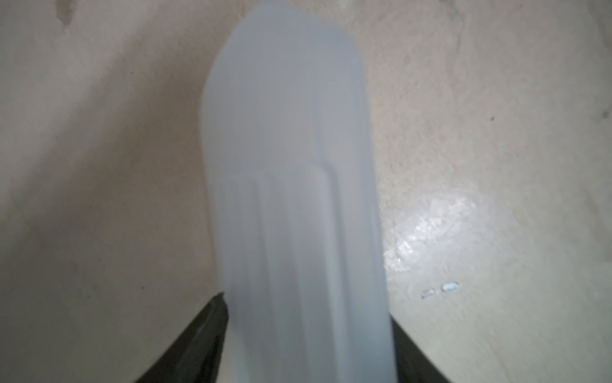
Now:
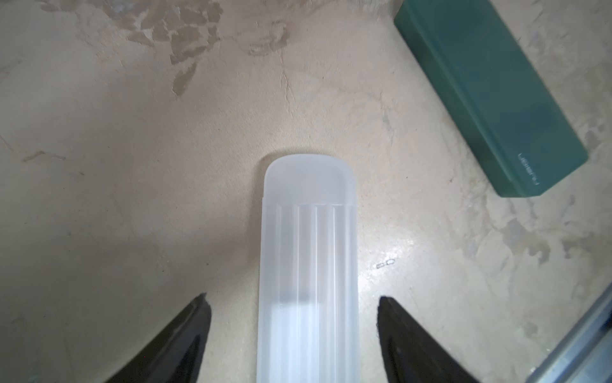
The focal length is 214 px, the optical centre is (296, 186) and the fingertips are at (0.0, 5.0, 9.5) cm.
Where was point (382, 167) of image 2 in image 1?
[437, 103]
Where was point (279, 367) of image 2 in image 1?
out of view
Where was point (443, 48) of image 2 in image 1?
out of view
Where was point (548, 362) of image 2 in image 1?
out of view
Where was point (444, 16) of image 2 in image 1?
out of view
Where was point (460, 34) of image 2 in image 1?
out of view
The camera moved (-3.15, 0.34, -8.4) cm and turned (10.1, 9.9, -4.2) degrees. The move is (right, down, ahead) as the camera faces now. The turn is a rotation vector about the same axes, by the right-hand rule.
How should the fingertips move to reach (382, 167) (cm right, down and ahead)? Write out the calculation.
Same point in image 1: (437, 103)
Lens distortion: small, but non-square pixels can throw off triangulation
Depth ≈ 18.9 cm
Right of the camera ≈ 7.7 cm
Down from the camera ≈ -1.5 cm
From the fingertips = (right, down, depth) − fingertips = (7.7, -1.5, 18.9) − (0.0, 5.0, 9.5) = (7.7, -6.5, 9.4) cm
Between the fingers? no
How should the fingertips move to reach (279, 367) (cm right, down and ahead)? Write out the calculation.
Same point in image 1: out of view, so can't triangulate
Depth ≈ 16.5 cm
Right of the camera ≈ -1.3 cm
Down from the camera ≈ 13.1 cm
From the fingertips = (right, down, depth) − fingertips = (-1.3, 13.1, 16.5) − (0.0, 5.0, 9.5) = (-1.3, 8.1, 7.0) cm
Between the fingers? no
